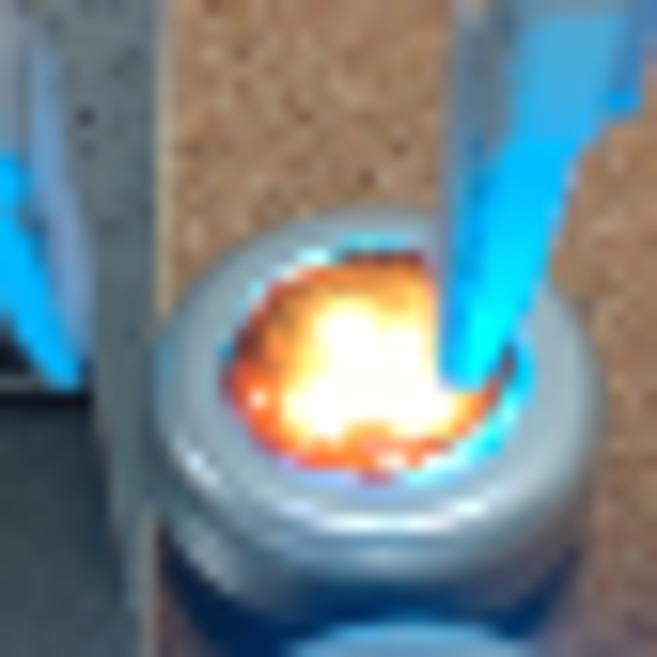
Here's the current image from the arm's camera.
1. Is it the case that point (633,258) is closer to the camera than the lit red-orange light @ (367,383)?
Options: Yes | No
No
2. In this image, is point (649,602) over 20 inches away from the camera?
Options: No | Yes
No
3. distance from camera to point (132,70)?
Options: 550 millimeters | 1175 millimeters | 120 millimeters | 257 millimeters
1175 millimeters
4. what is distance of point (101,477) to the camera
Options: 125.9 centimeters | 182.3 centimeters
182.3 centimeters
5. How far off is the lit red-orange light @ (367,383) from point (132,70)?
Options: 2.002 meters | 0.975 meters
0.975 meters
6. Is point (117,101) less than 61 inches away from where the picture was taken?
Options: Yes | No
Yes
